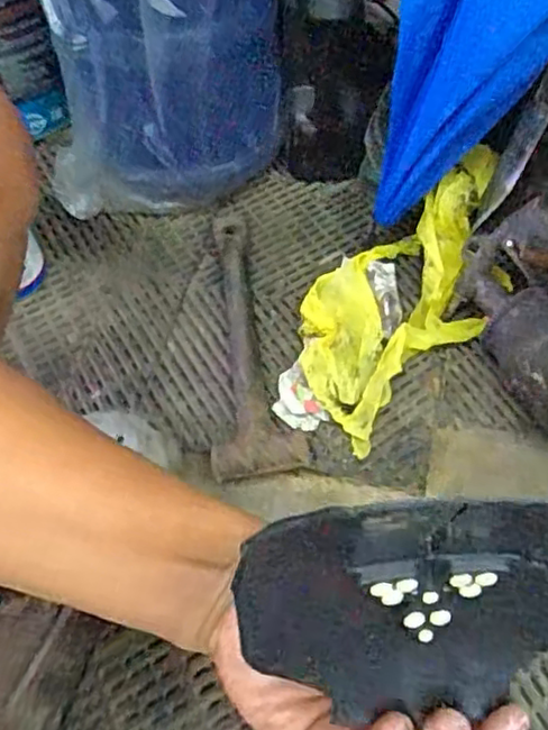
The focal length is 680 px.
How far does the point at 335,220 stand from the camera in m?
0.886

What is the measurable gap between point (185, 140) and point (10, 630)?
0.526m

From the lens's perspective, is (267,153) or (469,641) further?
(267,153)

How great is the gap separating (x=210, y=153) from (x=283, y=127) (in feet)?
0.337

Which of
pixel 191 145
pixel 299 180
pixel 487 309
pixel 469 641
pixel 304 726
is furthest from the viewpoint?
pixel 299 180

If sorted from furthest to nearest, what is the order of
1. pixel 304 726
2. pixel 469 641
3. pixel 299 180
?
pixel 299 180, pixel 304 726, pixel 469 641

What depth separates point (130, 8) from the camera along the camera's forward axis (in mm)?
646

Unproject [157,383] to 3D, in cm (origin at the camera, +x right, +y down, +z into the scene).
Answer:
(-12.4, 1.4, 77.8)

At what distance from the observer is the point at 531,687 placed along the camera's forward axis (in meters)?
0.608

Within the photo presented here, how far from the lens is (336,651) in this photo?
25.8 cm

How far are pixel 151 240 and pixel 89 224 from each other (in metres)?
0.083

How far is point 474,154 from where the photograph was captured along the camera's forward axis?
2.597ft

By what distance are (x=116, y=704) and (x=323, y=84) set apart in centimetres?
66.9

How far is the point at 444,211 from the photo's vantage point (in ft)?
2.459

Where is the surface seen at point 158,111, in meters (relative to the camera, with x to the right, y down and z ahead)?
(-0.131, -0.290, 0.757)

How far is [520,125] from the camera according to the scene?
2.384ft

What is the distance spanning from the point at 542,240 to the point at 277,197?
0.377m

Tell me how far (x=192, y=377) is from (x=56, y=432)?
0.439 meters

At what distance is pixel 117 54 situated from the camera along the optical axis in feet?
2.286

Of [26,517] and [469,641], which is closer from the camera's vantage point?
[469,641]

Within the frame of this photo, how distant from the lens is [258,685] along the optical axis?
338 millimetres

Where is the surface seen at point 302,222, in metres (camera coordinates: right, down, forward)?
(0.038, -0.191, 0.892)

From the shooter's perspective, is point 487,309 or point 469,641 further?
point 487,309
